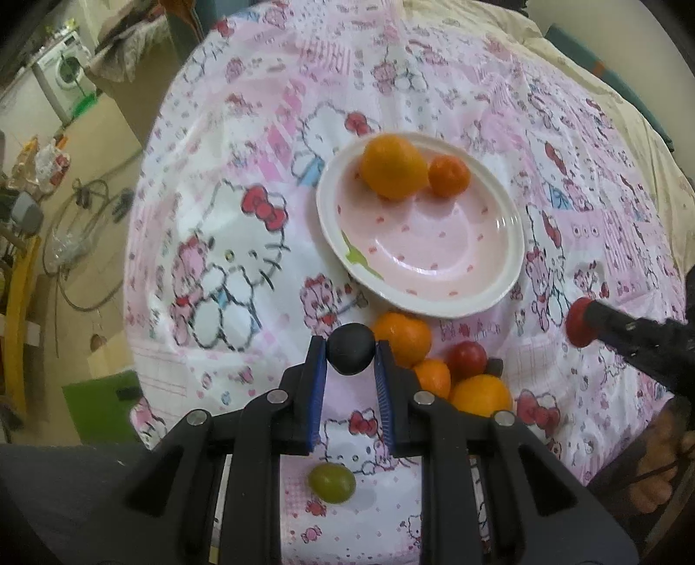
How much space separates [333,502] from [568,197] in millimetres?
440

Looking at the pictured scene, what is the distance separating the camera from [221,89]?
0.259 metres

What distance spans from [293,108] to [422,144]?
0.481 ft

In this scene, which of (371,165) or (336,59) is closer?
(371,165)

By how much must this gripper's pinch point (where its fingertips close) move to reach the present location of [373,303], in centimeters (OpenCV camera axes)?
(1.9, -1.6, 7.2)

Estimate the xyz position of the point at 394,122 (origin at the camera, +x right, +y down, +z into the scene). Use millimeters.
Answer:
(53, -185, 275)

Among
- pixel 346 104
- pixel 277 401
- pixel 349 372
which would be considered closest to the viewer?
pixel 277 401

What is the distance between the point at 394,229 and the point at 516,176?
187 millimetres

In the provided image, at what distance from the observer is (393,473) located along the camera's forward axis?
0.158 m

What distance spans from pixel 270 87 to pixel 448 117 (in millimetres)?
230

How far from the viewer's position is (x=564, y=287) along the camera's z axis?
0.775 feet

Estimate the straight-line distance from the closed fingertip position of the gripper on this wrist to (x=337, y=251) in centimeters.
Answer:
8.3

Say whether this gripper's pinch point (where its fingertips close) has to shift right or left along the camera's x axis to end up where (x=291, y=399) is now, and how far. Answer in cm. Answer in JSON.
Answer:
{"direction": "left", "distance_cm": 1.8}

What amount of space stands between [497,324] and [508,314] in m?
0.016

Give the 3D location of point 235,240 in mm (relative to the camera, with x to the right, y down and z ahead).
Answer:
(-86, -29, 190)

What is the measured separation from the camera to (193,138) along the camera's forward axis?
0.243 meters

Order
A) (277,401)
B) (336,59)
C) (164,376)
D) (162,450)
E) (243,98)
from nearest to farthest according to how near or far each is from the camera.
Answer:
(162,450) → (277,401) → (164,376) → (243,98) → (336,59)

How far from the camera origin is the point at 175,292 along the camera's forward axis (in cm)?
17.8

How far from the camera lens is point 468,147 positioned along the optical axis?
0.910 feet

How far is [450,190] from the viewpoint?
0.236 metres

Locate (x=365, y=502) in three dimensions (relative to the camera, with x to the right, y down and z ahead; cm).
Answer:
(1.2, 16.1, 14.3)

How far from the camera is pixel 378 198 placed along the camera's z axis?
24.4cm

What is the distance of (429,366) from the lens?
16.9 centimetres

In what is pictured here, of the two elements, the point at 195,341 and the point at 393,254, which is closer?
the point at 195,341

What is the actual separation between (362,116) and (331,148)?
7.0 cm

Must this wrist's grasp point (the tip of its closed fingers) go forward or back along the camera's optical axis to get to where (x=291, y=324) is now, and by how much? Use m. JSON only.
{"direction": "forward", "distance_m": 0.056}

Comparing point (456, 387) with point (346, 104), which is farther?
point (346, 104)
